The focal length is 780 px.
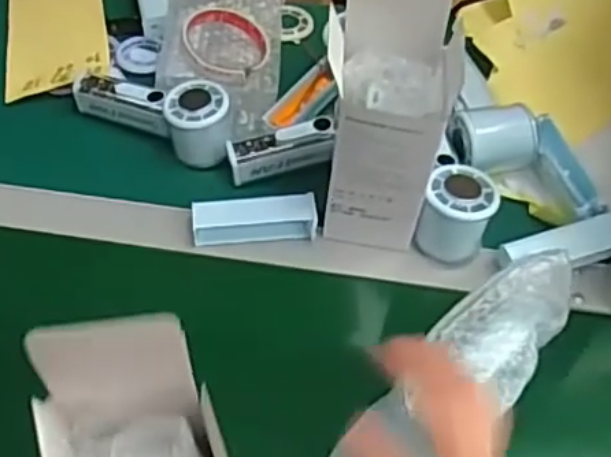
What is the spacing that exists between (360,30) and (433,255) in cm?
19.6

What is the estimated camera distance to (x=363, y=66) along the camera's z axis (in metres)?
0.528

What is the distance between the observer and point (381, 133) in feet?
1.806

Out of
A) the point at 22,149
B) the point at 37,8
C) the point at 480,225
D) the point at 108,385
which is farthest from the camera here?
the point at 37,8

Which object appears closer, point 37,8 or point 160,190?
point 160,190

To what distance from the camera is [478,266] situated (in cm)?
65.3

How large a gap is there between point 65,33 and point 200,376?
0.379 metres

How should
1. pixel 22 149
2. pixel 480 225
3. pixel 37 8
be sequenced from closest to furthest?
1. pixel 480 225
2. pixel 22 149
3. pixel 37 8

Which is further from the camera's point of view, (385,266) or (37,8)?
(37,8)

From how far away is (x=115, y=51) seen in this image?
764 millimetres

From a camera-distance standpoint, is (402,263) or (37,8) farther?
(37,8)

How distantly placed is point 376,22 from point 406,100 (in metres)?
0.068

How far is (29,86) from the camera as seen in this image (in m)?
0.721

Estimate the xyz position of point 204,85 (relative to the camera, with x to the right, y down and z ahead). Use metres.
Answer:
(-0.087, -0.125, 0.672)

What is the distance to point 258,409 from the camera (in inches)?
32.19

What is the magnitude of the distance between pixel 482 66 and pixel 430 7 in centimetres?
25.3

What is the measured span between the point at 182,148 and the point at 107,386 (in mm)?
339

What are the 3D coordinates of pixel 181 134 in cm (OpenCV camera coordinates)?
(-10.7, -8.1, 66.6)

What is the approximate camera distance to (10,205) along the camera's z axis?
69.9 centimetres

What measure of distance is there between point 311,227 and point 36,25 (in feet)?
1.223

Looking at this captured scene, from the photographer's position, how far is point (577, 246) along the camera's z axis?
0.645 m

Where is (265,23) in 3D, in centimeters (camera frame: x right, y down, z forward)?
(-4.1, -20.9, 78.8)

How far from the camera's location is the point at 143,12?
781 mm
